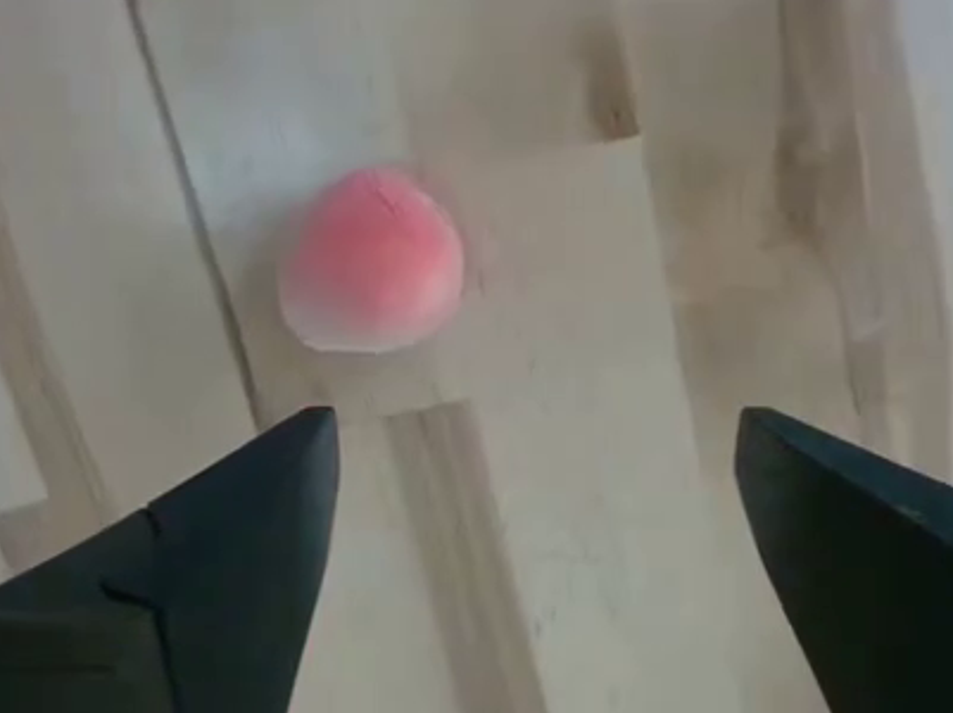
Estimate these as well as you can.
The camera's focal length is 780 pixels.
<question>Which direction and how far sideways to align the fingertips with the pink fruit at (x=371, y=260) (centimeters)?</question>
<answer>left by 3.2</answer>
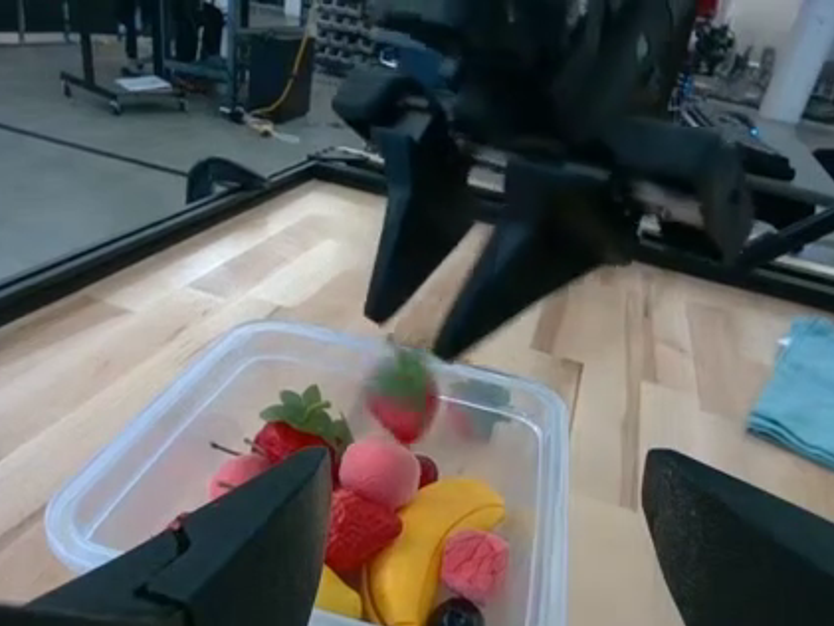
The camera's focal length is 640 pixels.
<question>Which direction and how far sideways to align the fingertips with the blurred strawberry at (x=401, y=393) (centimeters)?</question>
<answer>left by 2.7</answer>
